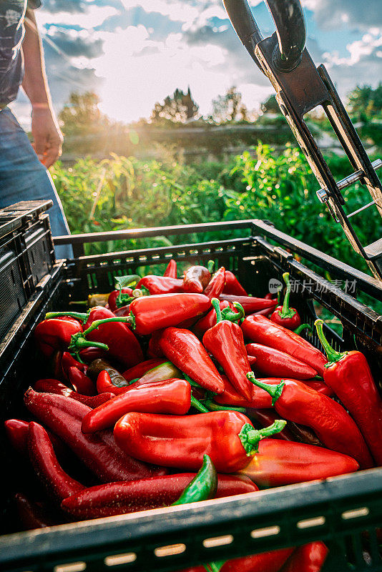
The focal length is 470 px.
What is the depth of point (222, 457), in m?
0.39
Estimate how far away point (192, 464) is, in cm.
39.7
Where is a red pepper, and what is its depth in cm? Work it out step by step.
Pixel: (144, 494)
Edge pixels: (61, 505), (250, 481)
Size in the image = sqrt((250 - 61)^2 + (505 - 481)^2) = 191 px
Actual size ≈ 15.0 cm
Distance = focal length * actual size / size in the image = 470 * 15.0 / 191 = 36.9 cm
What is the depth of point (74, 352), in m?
0.52
